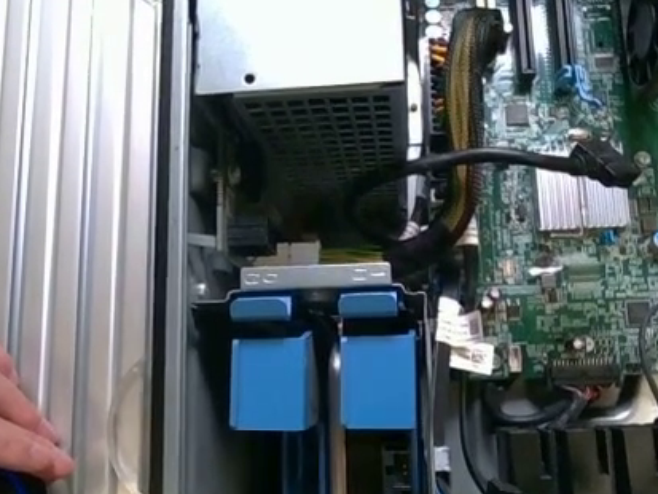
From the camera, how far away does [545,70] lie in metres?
0.334

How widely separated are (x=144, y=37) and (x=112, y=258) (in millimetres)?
140

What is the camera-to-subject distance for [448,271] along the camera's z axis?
0.270 meters

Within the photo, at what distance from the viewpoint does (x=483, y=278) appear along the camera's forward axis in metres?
0.314

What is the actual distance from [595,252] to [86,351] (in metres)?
0.281

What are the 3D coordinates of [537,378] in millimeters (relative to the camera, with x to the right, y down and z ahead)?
(103, 65, 300)

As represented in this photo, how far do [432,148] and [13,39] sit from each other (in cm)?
28.1

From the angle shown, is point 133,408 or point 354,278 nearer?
point 354,278

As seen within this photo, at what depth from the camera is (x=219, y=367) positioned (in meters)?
0.196

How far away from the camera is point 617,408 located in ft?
1.001

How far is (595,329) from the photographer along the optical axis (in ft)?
0.988

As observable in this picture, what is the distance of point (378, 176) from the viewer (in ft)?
0.826

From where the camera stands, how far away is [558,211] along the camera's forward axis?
307 millimetres

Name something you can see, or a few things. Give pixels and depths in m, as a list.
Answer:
- power supply (303, 70): 0.189 m
- disk (376, 375): 0.176 m

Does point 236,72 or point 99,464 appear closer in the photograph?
point 236,72

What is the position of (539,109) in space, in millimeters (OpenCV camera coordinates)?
(111, -72, 329)

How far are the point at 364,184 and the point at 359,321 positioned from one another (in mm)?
89

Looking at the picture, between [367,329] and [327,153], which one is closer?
[367,329]
